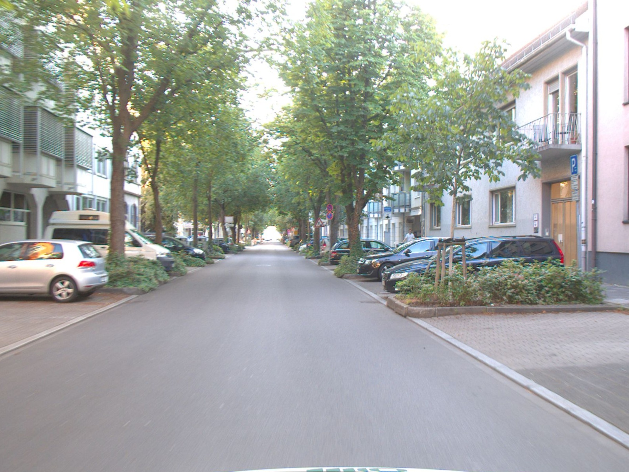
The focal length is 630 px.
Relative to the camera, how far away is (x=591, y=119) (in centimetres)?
1859

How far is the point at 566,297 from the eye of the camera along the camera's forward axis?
13.2 metres

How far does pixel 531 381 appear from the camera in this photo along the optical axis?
7.21 m

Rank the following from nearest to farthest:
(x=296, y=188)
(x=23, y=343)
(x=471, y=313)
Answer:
1. (x=23, y=343)
2. (x=471, y=313)
3. (x=296, y=188)

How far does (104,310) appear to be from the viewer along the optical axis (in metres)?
14.4

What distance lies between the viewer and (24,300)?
16168 millimetres

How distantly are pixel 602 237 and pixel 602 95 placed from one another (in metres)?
3.86

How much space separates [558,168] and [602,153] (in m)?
2.66

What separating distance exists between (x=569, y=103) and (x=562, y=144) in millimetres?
2202

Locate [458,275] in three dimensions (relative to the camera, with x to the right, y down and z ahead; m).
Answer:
(3.56, 0.93, 15.57)

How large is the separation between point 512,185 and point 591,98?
674 cm

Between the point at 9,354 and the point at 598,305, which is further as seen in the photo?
the point at 598,305

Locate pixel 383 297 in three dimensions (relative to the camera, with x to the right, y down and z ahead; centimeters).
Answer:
(186, 158, 1708)

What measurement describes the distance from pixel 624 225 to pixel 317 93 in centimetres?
1325

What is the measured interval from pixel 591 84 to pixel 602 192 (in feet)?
10.3

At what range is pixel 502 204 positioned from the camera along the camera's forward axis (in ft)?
95.5

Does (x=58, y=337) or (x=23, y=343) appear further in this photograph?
(x=58, y=337)

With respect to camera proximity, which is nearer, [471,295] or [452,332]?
[452,332]

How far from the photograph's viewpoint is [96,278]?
1606cm

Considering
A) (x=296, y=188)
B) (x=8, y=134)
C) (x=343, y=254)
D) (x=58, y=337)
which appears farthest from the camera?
(x=296, y=188)

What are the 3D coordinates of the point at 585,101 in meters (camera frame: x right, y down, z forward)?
(8.21, -3.87, 19.04)

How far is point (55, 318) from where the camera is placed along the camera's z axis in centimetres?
1286

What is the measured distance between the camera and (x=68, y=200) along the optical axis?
32.9 meters
